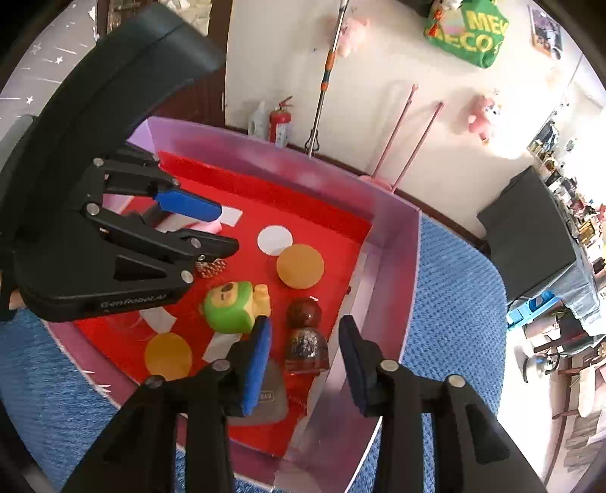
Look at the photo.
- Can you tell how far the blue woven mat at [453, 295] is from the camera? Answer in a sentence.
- It's 22.3 cm away.
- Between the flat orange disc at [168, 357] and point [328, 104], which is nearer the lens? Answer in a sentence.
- That's the flat orange disc at [168, 357].
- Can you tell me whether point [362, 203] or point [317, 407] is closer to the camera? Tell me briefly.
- Should be point [317, 407].
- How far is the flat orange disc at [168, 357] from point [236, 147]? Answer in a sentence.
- It's about 18.4 cm.
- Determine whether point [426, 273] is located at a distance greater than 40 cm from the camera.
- nope
